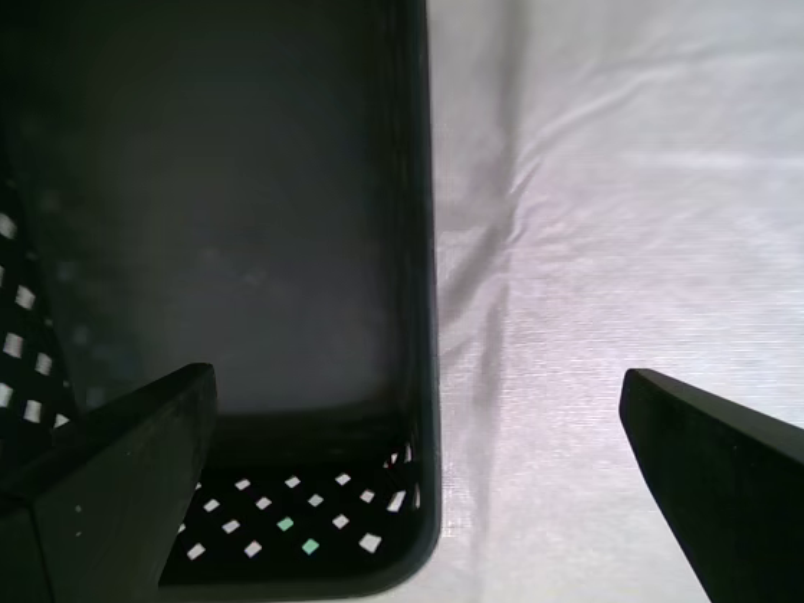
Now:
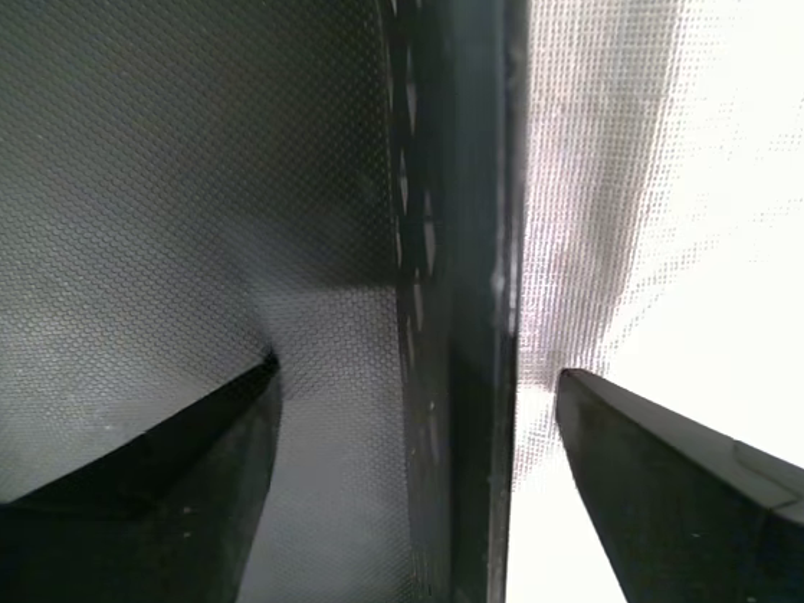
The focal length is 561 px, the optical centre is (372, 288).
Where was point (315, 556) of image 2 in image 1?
[336, 356]
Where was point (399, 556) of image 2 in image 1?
[391, 356]
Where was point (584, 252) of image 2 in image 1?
[496, 137]
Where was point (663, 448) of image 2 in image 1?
on the gripper
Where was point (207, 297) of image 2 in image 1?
[279, 164]
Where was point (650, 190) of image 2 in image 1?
[529, 98]
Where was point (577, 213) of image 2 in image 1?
[490, 113]
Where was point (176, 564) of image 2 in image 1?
on the gripper
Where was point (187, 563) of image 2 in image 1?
on the gripper
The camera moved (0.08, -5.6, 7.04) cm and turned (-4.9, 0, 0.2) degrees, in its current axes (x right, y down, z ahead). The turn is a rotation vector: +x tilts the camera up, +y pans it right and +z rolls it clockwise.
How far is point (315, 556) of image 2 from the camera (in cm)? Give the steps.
Same point in image 1: (336, 356)
Lens distortion: small
Corrected for the turn = (336, 356) rotated by (4.9, 0, -0.2) degrees = (336, 308)
Shift in y = 308 - 556 = -248 px
Pixels from centre = 308 - 288 = 20 px
Depth = (focal length * move down - pixels from centre * move ahead) / shift = (561 * (-5.6) - 20 * 7.04) / (-248) = (-3141.6 - 140.8) / (-248) = -3282.4 / (-248) = 13.2 cm
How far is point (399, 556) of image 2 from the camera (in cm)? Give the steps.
Same point in image 1: (391, 356)
Lens distortion: small
Corrected for the turn = (391, 356) rotated by (4.9, 0, -0.2) degrees = (391, 308)
Shift in y = 308 - 556 = -248 px
Pixels from centre = 308 - 288 = 20 px
Depth = (focal length * move down - pixels from centre * move ahead) / shift = (561 * (-5.6) - 20 * 7.04) / (-248) = (-3141.6 - 140.8) / (-248) = -3282.4 / (-248) = 13.2 cm
